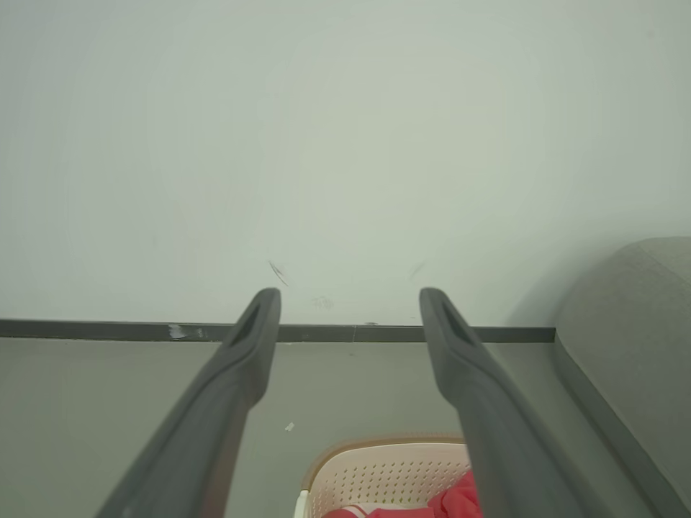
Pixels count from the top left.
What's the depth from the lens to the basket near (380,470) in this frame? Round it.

About 44cm.

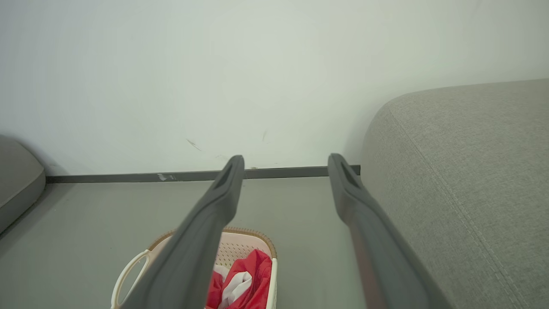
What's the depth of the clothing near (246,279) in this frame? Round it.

About 39cm.

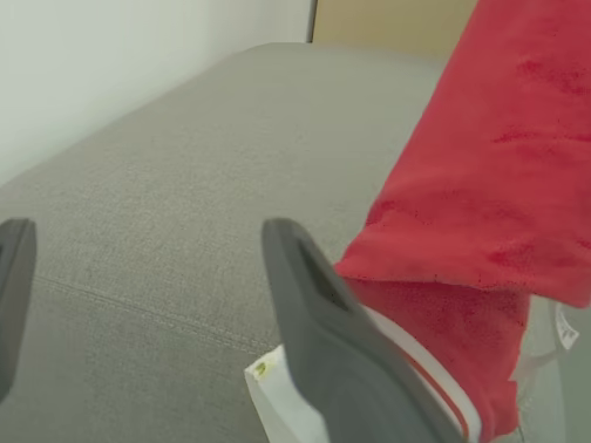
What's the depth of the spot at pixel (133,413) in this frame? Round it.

About 44cm.

